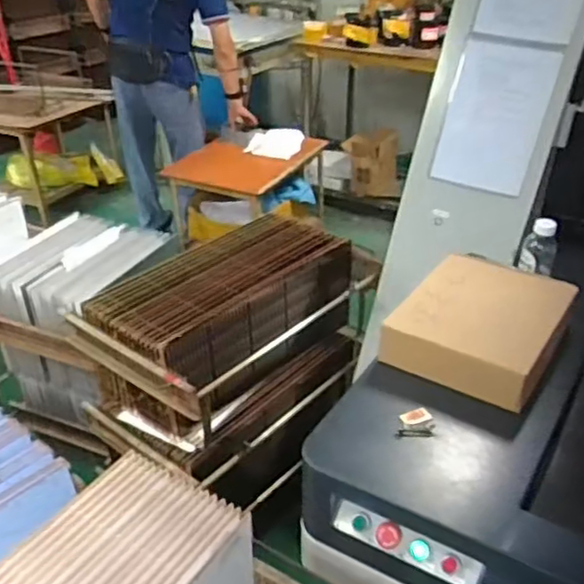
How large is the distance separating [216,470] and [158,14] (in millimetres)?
1867

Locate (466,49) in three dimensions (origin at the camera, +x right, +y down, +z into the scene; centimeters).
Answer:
(41.0, -56.2, 158.1)

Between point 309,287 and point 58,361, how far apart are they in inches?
30.08

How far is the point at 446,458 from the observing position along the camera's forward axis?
0.97m

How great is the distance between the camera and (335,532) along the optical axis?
1.01 metres

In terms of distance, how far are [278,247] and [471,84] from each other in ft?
1.96

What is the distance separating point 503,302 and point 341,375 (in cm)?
64.4

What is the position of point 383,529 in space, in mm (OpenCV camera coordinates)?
(142, 367, 956)

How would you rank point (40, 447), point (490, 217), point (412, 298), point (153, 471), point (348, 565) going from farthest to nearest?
point (490, 217) → point (40, 447) → point (412, 298) → point (348, 565) → point (153, 471)

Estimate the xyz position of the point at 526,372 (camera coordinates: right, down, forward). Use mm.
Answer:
(387, 132, 1039)

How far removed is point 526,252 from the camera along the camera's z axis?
1.39 metres

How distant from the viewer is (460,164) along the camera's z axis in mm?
1568

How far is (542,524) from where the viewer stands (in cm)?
86.0

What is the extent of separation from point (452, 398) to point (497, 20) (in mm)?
927

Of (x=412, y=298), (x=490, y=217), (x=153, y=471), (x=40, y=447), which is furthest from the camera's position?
(x=490, y=217)

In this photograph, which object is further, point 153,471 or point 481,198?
point 481,198

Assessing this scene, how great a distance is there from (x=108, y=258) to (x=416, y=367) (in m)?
1.06

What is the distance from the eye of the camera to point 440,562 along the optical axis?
918mm

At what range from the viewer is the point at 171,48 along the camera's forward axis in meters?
2.73

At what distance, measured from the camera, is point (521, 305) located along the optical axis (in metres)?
1.25

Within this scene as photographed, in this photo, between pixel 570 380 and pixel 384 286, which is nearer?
pixel 570 380

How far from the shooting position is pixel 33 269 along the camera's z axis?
1798 mm
